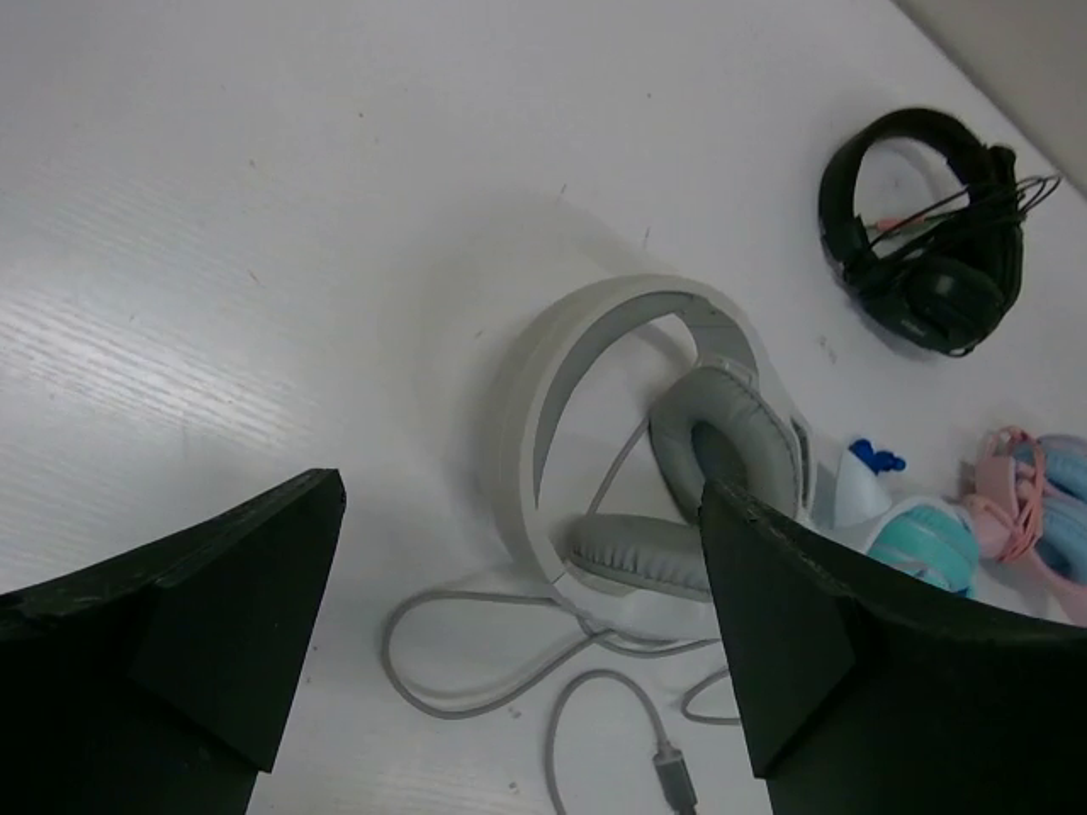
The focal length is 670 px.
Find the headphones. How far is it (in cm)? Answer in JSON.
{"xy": [945, 287], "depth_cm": 46.6}
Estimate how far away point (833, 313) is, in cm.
50.2
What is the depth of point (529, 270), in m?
0.388
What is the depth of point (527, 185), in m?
0.390
